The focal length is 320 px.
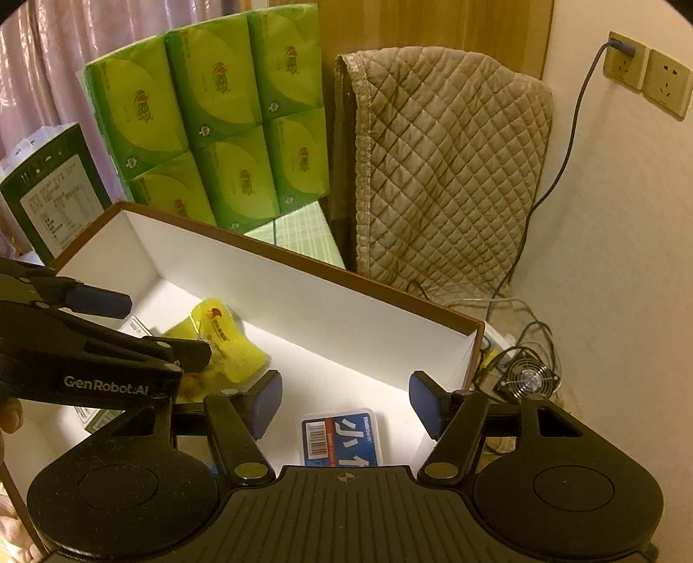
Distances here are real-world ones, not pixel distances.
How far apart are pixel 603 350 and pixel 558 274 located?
188mm

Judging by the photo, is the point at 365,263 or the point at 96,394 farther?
the point at 365,263

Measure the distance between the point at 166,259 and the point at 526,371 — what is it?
2.080ft

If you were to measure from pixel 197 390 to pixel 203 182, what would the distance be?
8.69 inches

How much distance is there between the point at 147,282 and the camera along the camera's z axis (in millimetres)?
325

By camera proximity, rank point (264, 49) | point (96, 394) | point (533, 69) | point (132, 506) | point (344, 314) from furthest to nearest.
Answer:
point (533, 69)
point (264, 49)
point (344, 314)
point (96, 394)
point (132, 506)

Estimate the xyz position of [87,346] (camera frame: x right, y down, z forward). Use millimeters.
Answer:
(-92, 17, 86)

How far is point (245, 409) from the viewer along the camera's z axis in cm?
9.5

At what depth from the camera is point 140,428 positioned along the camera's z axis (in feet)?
0.228

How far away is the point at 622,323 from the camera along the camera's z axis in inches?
16.79

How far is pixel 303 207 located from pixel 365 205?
119 millimetres

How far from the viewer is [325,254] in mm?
360

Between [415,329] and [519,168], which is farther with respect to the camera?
[519,168]

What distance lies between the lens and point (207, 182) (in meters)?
0.313

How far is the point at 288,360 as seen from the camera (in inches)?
10.84

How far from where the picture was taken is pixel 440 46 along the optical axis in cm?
37.3

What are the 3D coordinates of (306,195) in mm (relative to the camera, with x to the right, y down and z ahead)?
(-52, -138, 409)

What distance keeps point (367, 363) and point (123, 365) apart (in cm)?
18.5

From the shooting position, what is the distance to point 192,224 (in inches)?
8.76

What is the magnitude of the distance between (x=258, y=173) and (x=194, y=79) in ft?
0.453

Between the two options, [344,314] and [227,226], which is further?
[227,226]

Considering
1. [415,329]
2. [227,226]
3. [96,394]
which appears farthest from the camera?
[227,226]

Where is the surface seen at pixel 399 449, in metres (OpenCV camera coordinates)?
(0.040, 0.114, 0.225)
